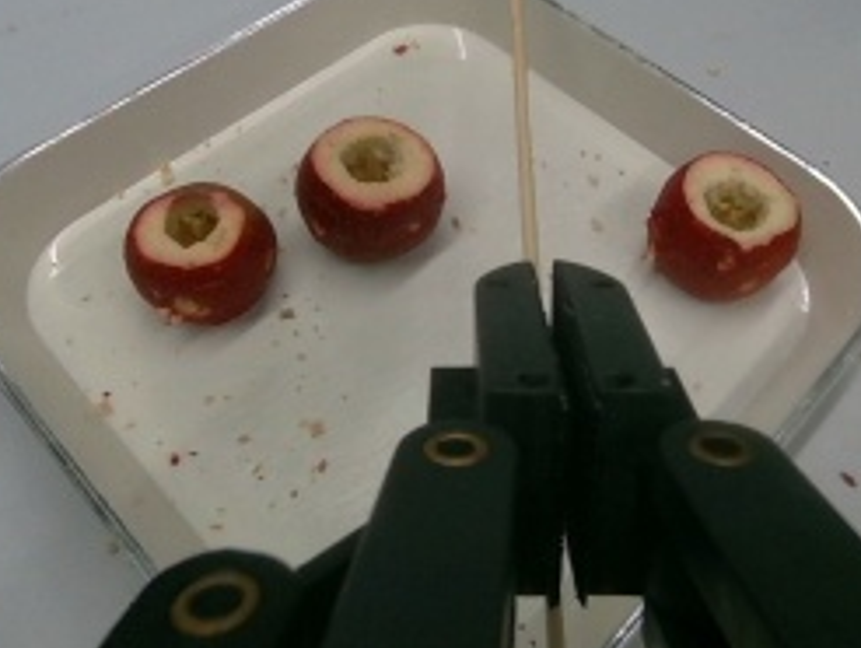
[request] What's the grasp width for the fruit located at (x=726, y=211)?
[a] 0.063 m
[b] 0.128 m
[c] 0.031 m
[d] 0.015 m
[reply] c
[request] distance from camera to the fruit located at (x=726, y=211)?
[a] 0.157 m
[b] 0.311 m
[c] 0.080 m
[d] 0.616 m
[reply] a
